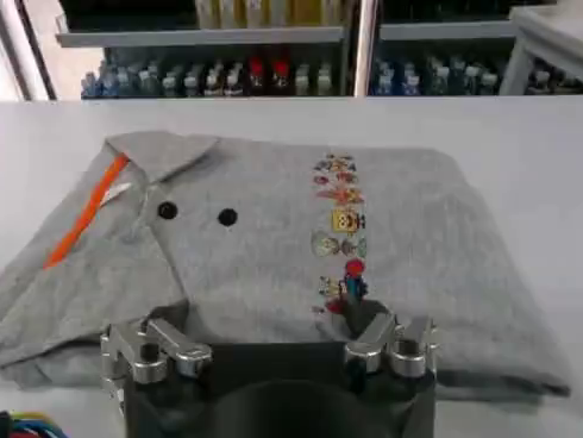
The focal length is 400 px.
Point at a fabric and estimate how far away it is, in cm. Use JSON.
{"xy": [380, 235], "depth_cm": 26.2}
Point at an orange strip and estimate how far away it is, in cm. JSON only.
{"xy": [87, 217], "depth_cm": 27.3}
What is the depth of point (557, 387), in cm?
18.6
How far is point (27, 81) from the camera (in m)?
2.00
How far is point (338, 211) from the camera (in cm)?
28.0
